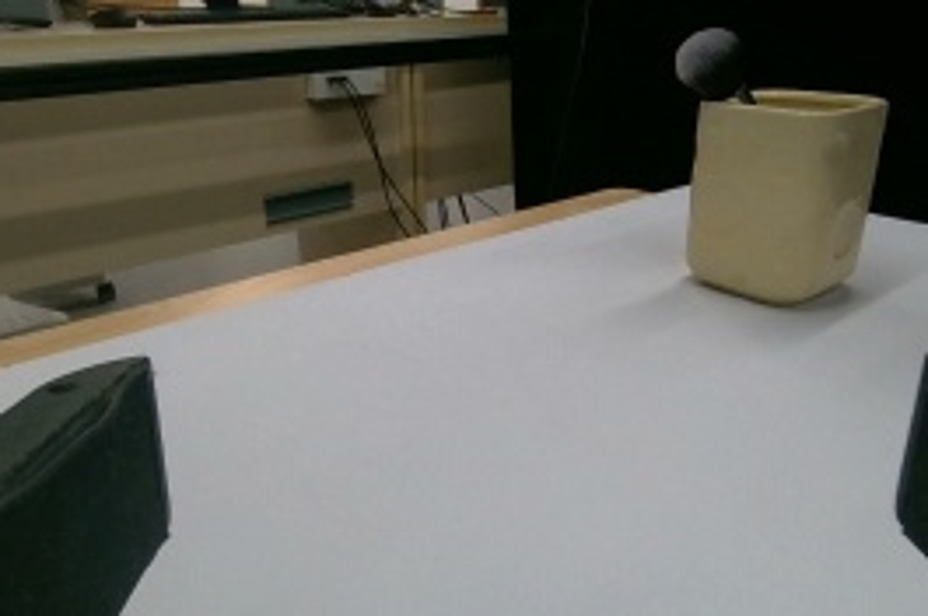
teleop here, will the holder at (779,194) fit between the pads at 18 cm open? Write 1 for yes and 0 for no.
1

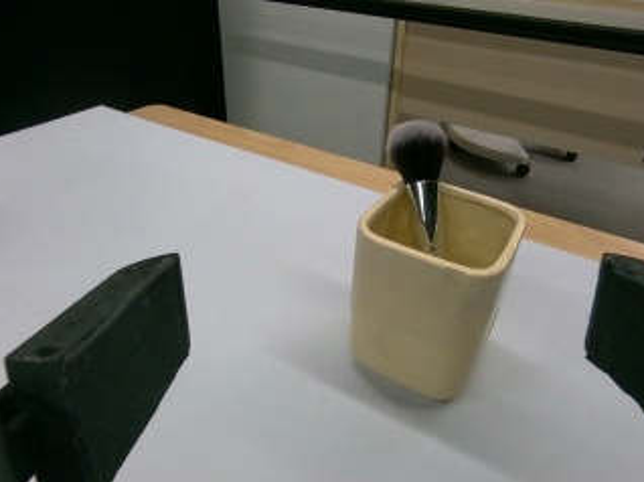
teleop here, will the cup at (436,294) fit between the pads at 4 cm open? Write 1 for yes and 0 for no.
0

